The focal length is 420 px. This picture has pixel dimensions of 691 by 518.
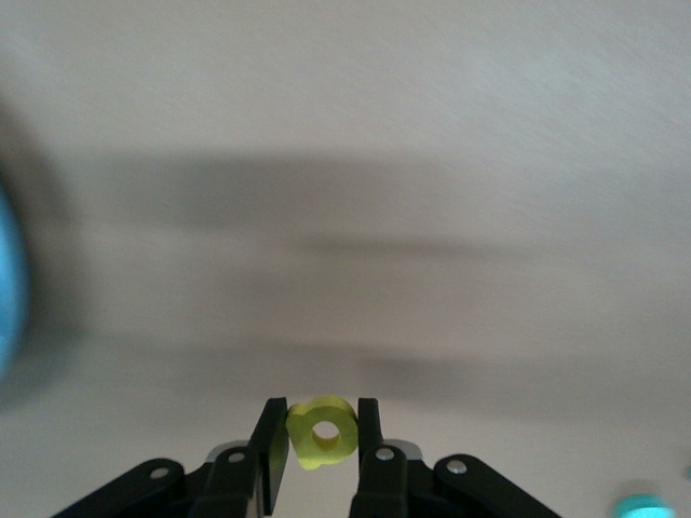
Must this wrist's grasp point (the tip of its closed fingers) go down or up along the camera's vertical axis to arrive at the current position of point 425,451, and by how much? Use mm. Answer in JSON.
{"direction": "down", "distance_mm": 32}

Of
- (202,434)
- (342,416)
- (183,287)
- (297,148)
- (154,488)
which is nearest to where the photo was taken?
(154,488)

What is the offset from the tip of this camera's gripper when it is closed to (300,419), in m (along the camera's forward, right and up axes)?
(-0.016, -0.007, 0.007)

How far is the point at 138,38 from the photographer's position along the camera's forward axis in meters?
0.16

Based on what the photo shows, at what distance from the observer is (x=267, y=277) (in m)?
0.19

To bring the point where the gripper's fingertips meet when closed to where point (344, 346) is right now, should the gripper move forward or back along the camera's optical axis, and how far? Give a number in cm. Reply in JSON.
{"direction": "forward", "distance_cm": 3.2}

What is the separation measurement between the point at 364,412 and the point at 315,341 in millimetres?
56

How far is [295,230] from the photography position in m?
0.18

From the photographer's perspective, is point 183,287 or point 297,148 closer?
point 297,148

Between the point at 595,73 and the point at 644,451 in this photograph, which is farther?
the point at 644,451

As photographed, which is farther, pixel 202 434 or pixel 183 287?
pixel 202 434

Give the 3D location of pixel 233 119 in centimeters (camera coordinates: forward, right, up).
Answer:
(17.0, -4.7, 5.9)

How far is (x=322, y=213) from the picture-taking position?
178 mm

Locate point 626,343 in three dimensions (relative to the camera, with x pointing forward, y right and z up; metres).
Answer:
(0.184, 0.123, -0.036)

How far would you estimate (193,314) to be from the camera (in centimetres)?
19.7

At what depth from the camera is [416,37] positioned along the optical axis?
0.16 metres

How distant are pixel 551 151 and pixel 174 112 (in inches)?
6.01

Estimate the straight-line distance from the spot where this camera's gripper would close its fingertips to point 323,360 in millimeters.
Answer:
38

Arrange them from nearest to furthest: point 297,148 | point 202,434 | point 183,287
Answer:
point 297,148
point 183,287
point 202,434

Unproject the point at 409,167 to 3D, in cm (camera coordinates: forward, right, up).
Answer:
(17.0, 2.5, 3.9)

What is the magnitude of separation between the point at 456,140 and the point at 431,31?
0.04 meters

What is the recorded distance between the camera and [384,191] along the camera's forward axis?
0.570 ft

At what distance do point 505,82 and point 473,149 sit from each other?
27 mm

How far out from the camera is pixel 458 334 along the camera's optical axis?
18.9cm

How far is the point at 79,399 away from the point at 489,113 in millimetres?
242

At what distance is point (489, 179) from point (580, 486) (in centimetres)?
16.2

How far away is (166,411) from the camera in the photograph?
0.21 metres
